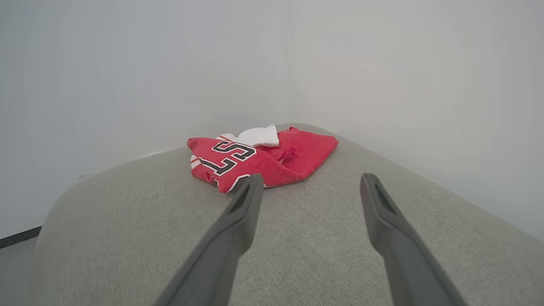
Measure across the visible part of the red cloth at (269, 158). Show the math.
Real span ≈ 22.5 cm
Edges: (191, 167), (331, 152)
Span in the image = √((331 − 191)² + (167 − 152)²) = 141 px
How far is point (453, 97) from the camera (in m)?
0.430
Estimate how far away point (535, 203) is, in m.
0.366
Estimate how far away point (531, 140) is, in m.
0.356
